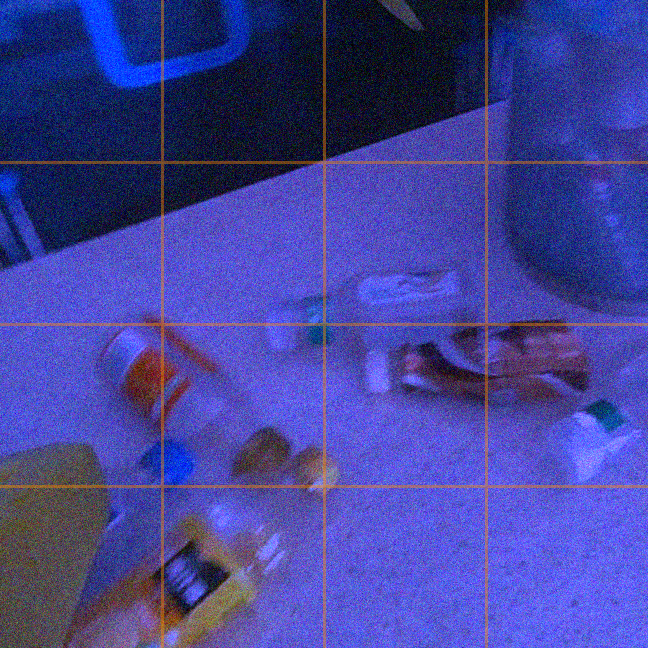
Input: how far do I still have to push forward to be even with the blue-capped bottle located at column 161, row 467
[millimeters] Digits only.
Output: 235
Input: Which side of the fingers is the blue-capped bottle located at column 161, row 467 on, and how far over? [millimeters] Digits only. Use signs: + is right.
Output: -169
